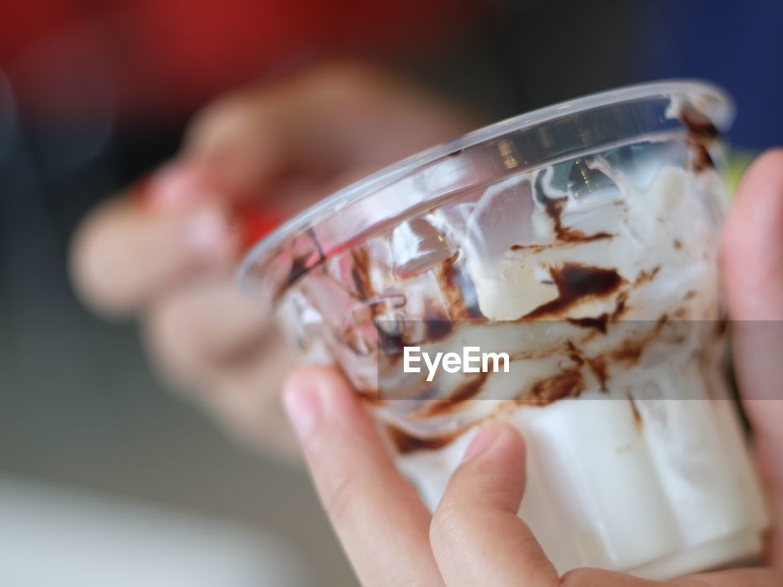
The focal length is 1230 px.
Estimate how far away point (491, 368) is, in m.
0.184
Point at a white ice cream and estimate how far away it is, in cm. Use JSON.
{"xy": [623, 432], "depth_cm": 18.9}
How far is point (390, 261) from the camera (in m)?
0.180
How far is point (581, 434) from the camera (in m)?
0.188
